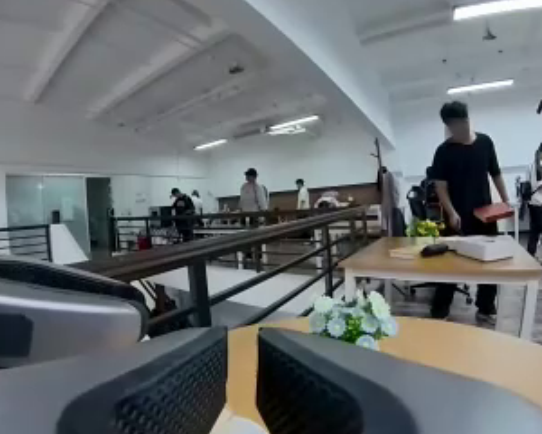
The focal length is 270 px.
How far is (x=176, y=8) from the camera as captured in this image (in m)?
2.834

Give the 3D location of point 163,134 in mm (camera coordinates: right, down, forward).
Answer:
(-2754, -2116, 6519)

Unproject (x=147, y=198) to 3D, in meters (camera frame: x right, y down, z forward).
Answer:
(-2.831, -0.420, 5.875)

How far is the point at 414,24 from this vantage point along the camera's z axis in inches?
119.55

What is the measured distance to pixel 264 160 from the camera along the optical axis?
20.853 ft

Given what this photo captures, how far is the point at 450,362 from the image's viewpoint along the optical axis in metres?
0.510

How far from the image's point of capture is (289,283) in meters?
3.549

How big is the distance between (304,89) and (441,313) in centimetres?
457.2

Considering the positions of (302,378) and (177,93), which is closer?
(302,378)

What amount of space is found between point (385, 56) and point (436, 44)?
0.850 metres

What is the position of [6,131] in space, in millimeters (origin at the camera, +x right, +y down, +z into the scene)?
(-5271, -1672, 3889)

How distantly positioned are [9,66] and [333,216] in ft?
17.782

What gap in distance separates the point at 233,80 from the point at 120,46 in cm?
201.8

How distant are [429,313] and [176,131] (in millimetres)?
6599

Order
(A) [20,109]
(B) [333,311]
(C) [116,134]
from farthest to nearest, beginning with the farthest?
(C) [116,134] → (A) [20,109] → (B) [333,311]

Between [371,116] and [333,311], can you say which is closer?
[333,311]

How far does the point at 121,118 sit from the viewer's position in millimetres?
5568

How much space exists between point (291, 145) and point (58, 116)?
5382 mm

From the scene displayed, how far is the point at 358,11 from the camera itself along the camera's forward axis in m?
3.025

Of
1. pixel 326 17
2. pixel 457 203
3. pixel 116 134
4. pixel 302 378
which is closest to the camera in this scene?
pixel 302 378

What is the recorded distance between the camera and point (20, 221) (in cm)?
434.3

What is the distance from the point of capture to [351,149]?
615.2cm

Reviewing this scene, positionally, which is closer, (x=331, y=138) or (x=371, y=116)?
(x=371, y=116)
